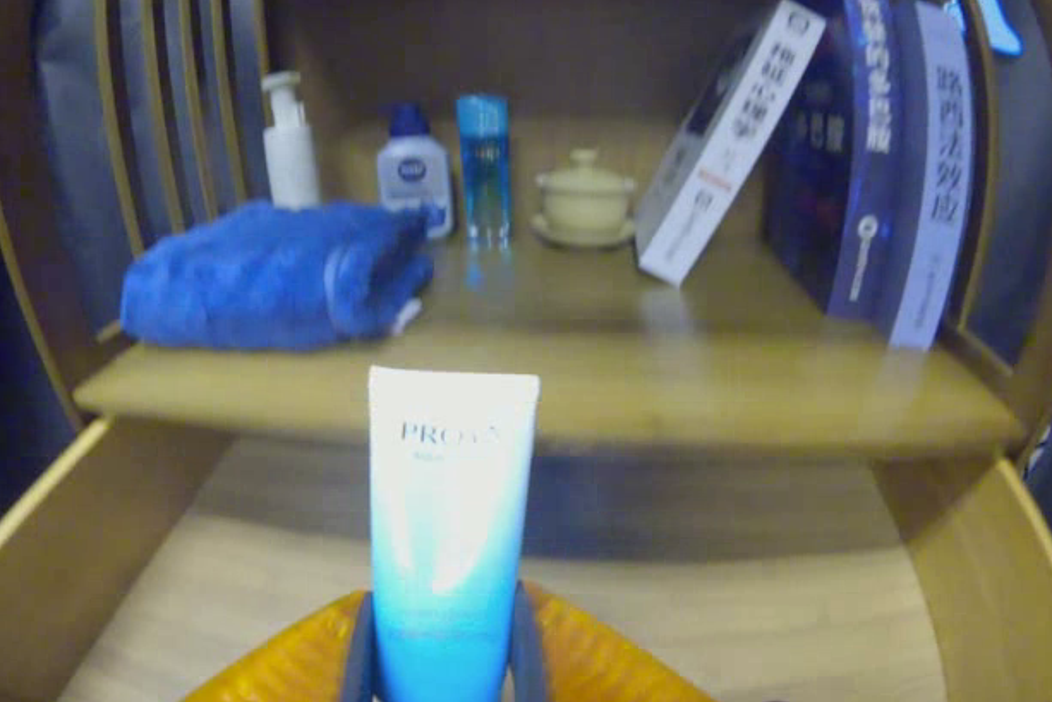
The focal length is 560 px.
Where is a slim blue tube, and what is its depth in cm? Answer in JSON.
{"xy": [452, 417], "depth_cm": 11.8}
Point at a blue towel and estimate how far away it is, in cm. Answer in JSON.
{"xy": [299, 280], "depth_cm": 26.8}
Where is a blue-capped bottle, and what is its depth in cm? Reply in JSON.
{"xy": [481, 108], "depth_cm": 37.3}
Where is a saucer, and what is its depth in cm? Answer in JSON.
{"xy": [550, 234], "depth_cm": 42.1}
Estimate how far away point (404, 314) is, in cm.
31.9
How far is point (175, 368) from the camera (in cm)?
29.2
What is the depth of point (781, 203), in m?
0.387
